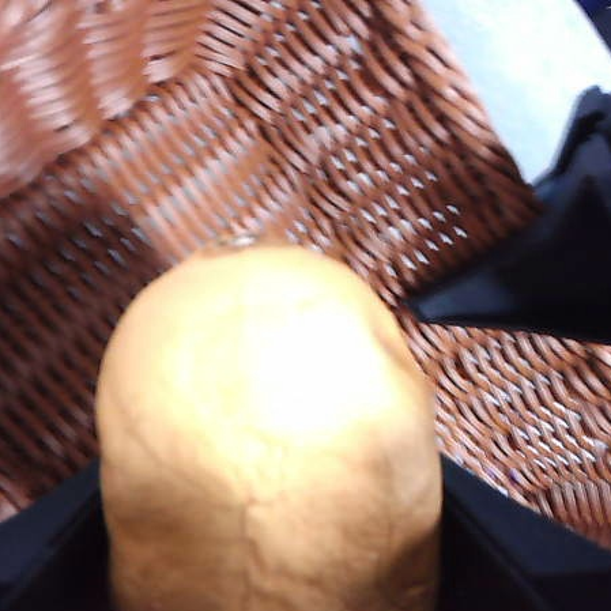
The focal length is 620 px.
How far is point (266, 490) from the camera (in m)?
0.088
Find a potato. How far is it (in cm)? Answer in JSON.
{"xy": [267, 451], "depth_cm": 8.8}
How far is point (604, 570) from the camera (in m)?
0.081
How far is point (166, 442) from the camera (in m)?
0.090
